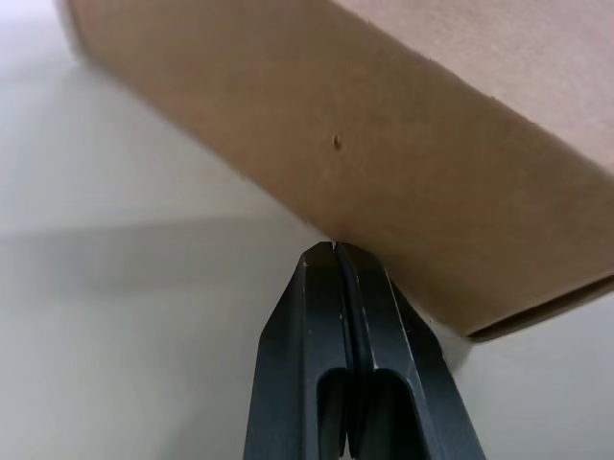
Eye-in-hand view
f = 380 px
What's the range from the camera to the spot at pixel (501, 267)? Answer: It's about 70mm away.
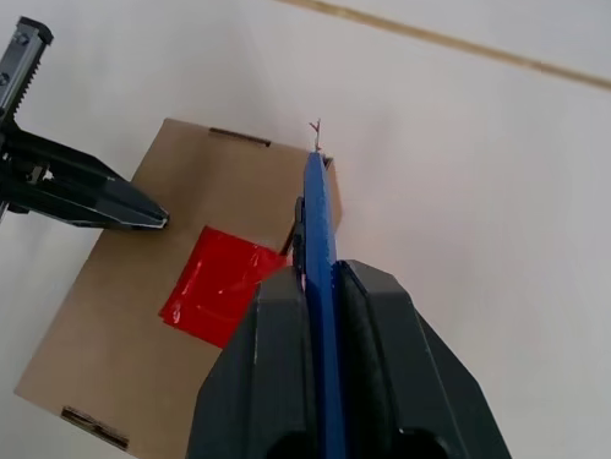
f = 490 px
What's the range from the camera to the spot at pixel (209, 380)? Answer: It's about 64mm away.
